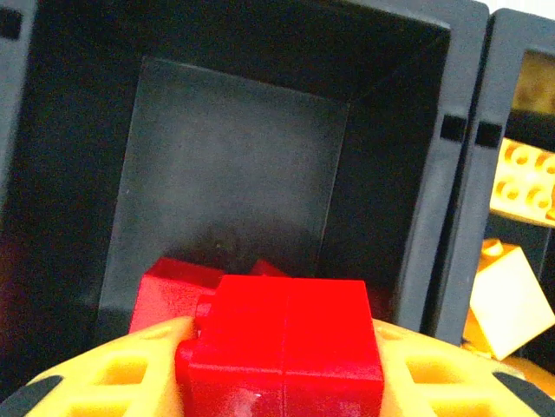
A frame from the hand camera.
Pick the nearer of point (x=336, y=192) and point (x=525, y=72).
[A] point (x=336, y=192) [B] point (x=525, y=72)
[B]
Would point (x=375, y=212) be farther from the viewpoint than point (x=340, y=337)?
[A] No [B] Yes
[B]
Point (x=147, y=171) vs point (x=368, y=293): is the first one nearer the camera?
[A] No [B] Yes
[A]
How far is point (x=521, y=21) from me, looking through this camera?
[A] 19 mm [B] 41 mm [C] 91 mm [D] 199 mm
[C]
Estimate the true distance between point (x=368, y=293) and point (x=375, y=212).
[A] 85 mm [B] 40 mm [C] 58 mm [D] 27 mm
[D]
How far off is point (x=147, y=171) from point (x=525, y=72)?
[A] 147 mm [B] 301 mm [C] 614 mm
[A]
